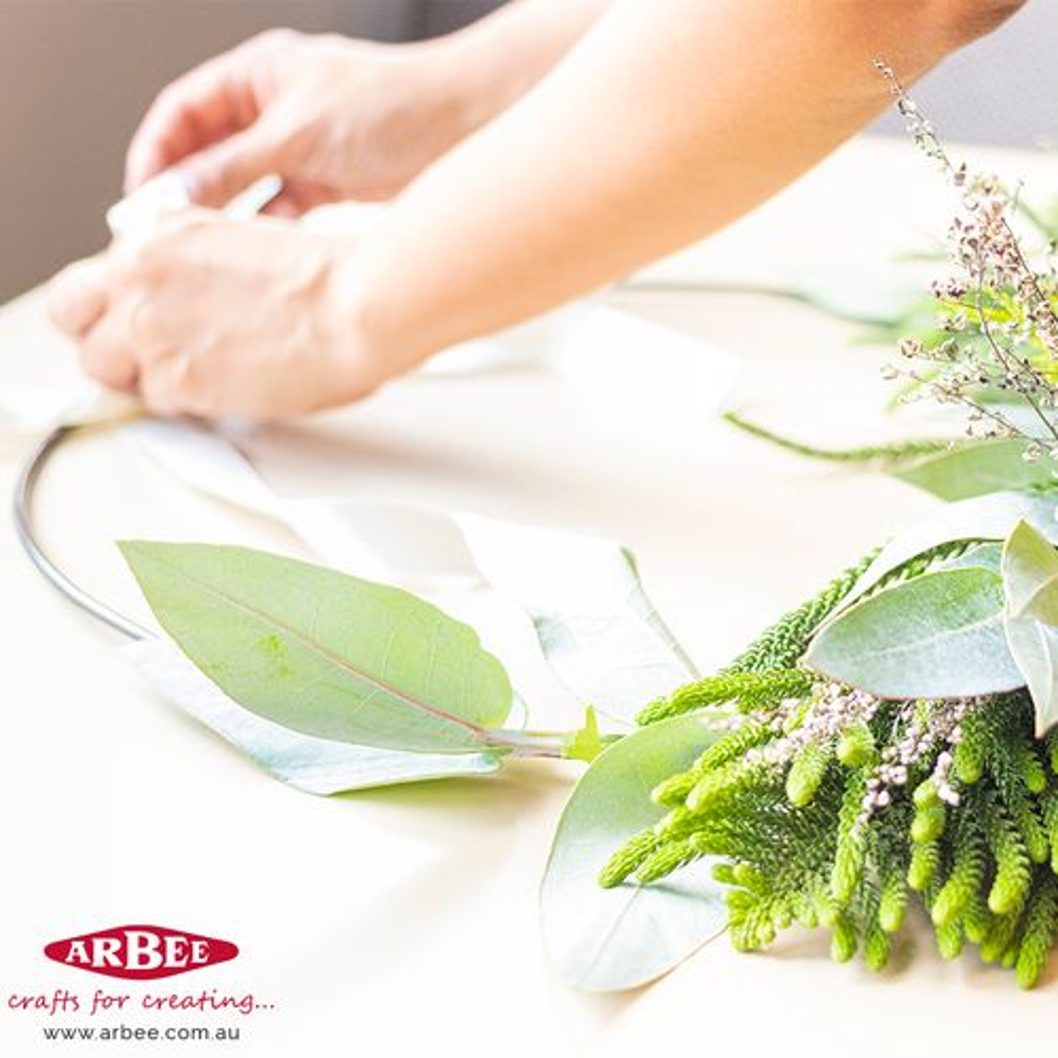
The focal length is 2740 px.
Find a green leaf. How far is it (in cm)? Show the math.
Pixel: (324, 648)
Edge pixels: (121, 546), (502, 716)
Size in the image = √((502 − 121)² + (716 − 546)²) = 417 px
Real size ≈ 12.0 cm
Distance from the camera = focal length × real size / size in the image = 2740 × 12.0 / 417 = 78.8 cm
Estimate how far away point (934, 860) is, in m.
0.70
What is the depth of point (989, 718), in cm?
71.5
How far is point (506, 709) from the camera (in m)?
0.81
